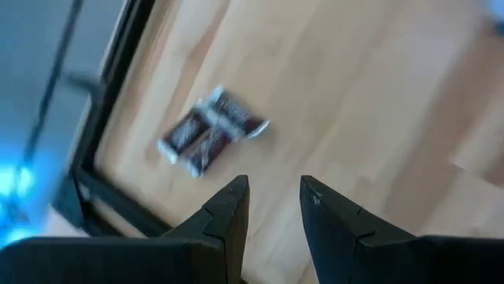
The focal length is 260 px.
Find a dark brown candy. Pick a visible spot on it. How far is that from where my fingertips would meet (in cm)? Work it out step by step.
Where the fingertips would meet: at (277, 188), depth ≈ 11.0 cm
Dark brown candy: at (176, 142), depth ≈ 30.2 cm
Forward = object depth - fingertip depth = 30.2 - 11.0 = 19.2 cm
Right of the fingertips ≈ -10.2 cm
Down from the fingertips ≈ -2.1 cm
Straight-line distance = sqrt(forward^2 + right^2 + down^2) = sqrt(19.2^2 + (-10.2)^2 + (-2.1)^2) = 21.8 cm
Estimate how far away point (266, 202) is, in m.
0.285
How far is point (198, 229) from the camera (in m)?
0.062
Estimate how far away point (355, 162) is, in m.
0.254
